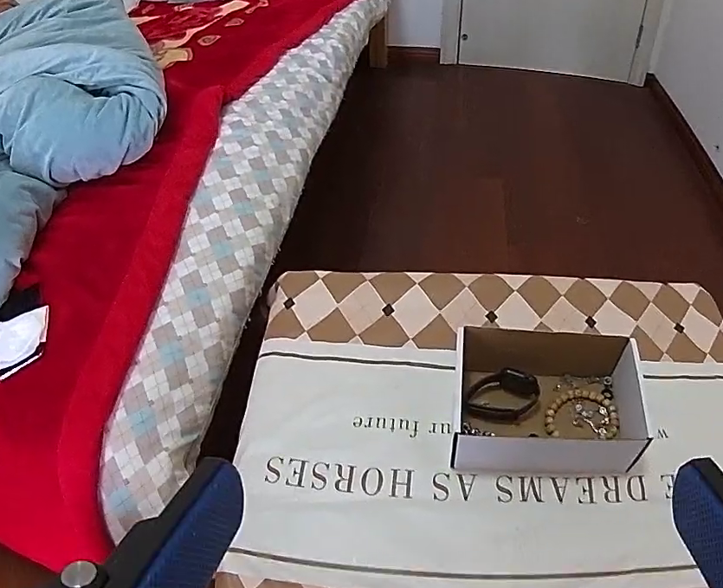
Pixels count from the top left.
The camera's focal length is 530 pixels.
<question>Give the depth of the table at [365, 552] relative to the camera. Report lengths in meters.</question>
<answer>The table at [365, 552] sits about 0.43 m away.</answer>
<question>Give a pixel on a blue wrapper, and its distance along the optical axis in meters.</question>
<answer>I can't spot any blue wrapper.</answer>
<question>Could you estimate how far the spot at [384, 50] is from the camera (meters)?</question>
<answer>Approximately 2.12 m.</answer>
